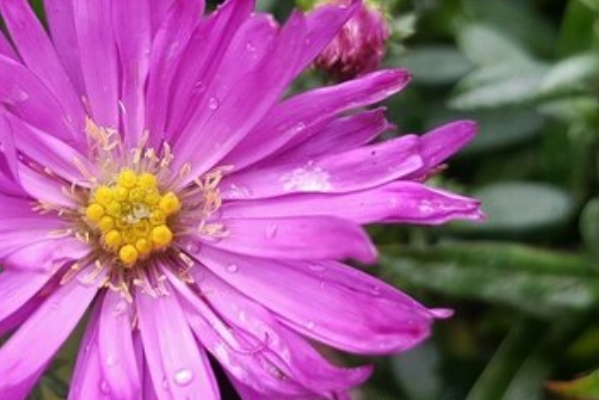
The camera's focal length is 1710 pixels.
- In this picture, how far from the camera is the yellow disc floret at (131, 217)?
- 4.6 in
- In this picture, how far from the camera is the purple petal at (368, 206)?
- 4.1 in
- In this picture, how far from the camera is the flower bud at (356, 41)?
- 4.3 in
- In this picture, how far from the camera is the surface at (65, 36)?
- 4.3 in
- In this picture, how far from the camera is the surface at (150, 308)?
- 4.4 in
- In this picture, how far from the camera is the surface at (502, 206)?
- 5.2 in
